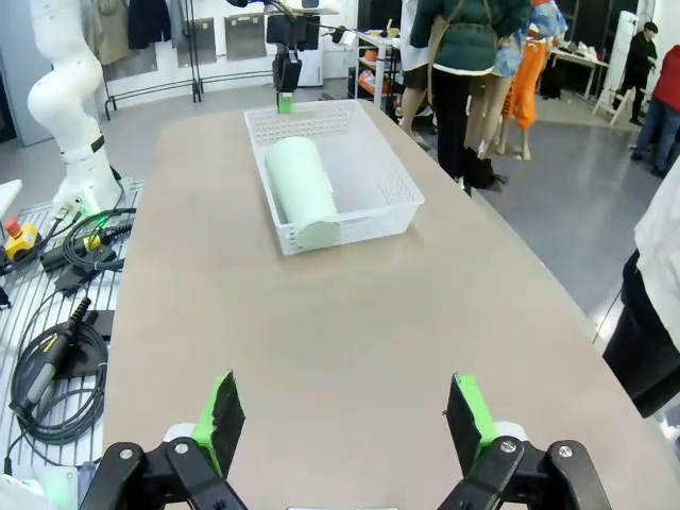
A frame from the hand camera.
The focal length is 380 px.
From the lens, pixel (194, 267) is about 51.3 cm away.
Of pixel (425, 309) and pixel (495, 156), the more distant from the viewpoint is pixel (495, 156).
For pixel (346, 451) versus pixel (215, 35), closer to the camera is pixel (346, 451).
The straight-line distance between pixel (313, 85) and pixel (346, 451) is 390.3 cm.
The Euclidean distance from pixel (194, 267) to pixel (425, 309) measures 31.7 cm.
Of pixel (313, 85) and pixel (383, 426), the one in front from the camera's view is pixel (383, 426).
Pixel (495, 156) lies at a distance from pixel (383, 426) of about 286.8 cm.
